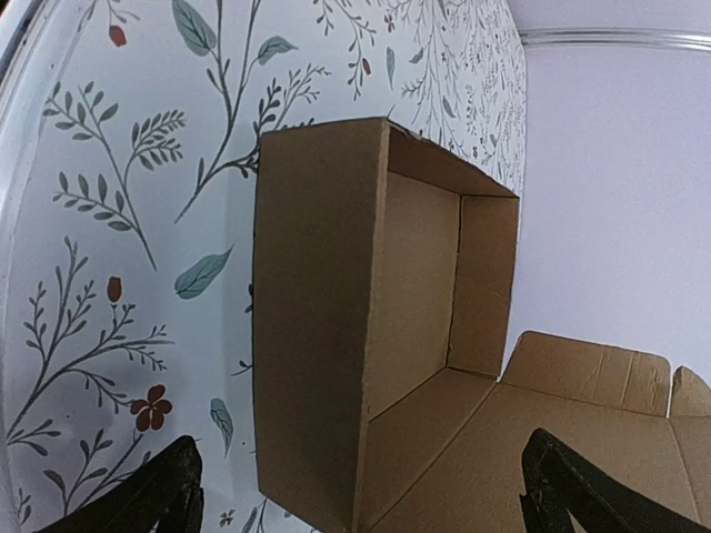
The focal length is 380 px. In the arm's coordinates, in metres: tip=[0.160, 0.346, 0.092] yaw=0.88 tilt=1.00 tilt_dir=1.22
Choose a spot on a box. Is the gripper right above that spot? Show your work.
Box: at (393, 430)
Going straight down, the gripper lands at: (193, 381)
Offset right in the image ≈ 0.128 m
Offset up in the image ≈ -0.084 m
Image right, in the arm's axes = (cos(yaw), sin(yaw)) = (cos(0.88), sin(0.88)) = (0.637, 0.771)
Image up, in the arm's axes = (-sin(yaw), cos(yaw)) = (-0.771, 0.637)
Move = offset right × image right + offset up × image up = 0.128 × (0.637, 0.771) + (-0.084) × (-0.771, 0.637) = (0.146, 0.045) m
Target = tip + move = (0.160, 0.346) + (0.146, 0.045) = (0.306, 0.391) m
Distance to move = √(0.146² + 0.045²) = 0.153 m
Lined up (within 0.02 m)? 0.153 ≥ 0.02, so no
